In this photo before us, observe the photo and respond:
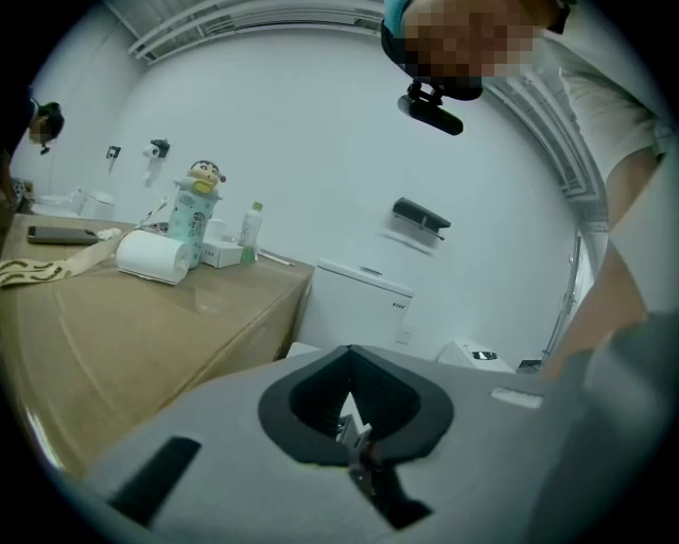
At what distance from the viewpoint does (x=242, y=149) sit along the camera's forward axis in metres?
0.66

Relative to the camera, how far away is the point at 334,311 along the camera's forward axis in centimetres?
53.5

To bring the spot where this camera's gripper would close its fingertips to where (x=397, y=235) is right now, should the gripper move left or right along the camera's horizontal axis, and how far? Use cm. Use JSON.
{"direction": "right", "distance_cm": 25.6}

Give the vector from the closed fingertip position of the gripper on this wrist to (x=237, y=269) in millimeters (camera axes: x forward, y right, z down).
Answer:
(257, -285, -51)

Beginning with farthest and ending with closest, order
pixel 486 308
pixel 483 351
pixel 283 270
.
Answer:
pixel 486 308 → pixel 483 351 → pixel 283 270

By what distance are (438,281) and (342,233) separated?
1.949 feet

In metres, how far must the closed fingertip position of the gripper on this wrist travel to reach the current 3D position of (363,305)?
0.44

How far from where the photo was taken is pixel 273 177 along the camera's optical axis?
694 mm

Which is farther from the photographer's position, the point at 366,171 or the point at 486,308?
the point at 486,308

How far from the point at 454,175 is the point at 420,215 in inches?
15.54

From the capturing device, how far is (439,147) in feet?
2.37

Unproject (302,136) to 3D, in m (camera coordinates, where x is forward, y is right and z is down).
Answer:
(0.675, -0.215, -0.680)

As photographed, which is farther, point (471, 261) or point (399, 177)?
point (471, 261)

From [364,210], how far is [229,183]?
2.367 feet

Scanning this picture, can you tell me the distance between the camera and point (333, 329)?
0.54m

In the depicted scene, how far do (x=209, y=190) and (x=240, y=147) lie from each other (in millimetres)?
735

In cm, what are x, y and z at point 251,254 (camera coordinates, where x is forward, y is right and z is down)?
(47.6, -30.1, -4.5)

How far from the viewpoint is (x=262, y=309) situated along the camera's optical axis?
218 millimetres

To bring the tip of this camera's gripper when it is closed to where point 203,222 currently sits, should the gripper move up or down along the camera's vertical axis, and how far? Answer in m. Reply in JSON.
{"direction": "up", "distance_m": 0.141}

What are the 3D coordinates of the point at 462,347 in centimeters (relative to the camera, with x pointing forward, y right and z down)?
(69.0, 62.5, 42.5)

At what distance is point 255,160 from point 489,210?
55.84 inches

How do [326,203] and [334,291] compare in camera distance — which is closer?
[334,291]

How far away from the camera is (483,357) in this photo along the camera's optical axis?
63.0 centimetres

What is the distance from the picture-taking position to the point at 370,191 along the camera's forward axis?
2.410 feet

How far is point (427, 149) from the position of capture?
720mm

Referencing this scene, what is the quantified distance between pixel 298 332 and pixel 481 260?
110.0cm

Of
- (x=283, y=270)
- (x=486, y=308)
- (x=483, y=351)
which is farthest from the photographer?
(x=486, y=308)
